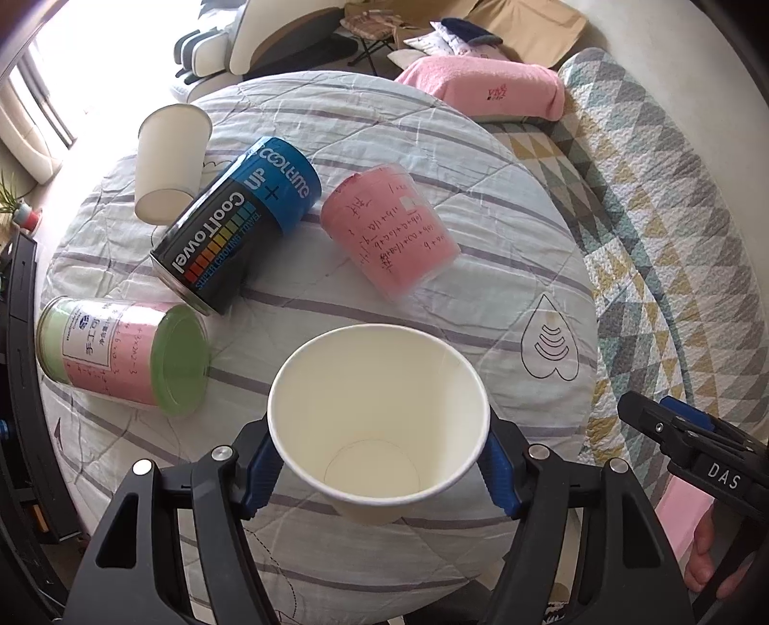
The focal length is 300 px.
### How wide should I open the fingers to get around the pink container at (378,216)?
55mm.

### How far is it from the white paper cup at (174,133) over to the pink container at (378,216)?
181mm.

